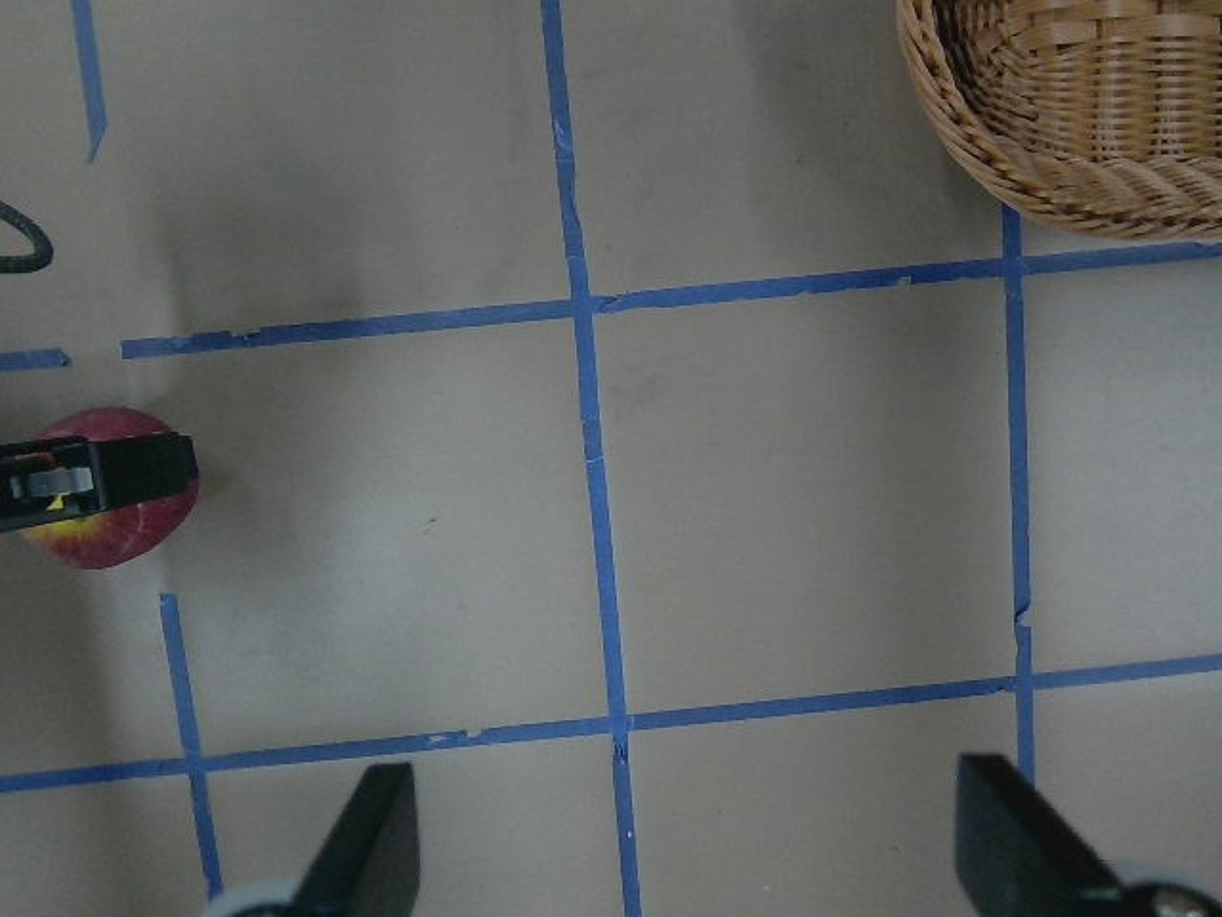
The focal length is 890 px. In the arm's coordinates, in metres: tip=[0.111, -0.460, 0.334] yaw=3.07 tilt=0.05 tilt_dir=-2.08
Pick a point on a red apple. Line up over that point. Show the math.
Red apple: pixel (104, 539)
Spot straight below the gripper: (625, 524)
Gap right in the image ≈ -0.251 m
Gap up in the image ≈ 0.007 m
Image right, in the arm's axes = (cos(yaw), sin(yaw)) = (cos(3.07), sin(3.07)) = (-0.997, 0.072)
Image up, in the arm's axes = (-sin(yaw), cos(yaw)) = (-0.072, -0.997)
Move = gap right × image right + gap up × image up = -0.251 × (-0.997, 0.072) + 0.007 × (-0.072, -0.997) = (0.250, -0.025) m
Goal = tip + move = (0.111, -0.460) + (0.250, -0.025) = (0.361, -0.485) m
Distance to move = √(0.250² + (-0.025)²) = 0.251 m
Lined up before moving (within 0.02 m)? 0.251 ≥ 0.02, so no
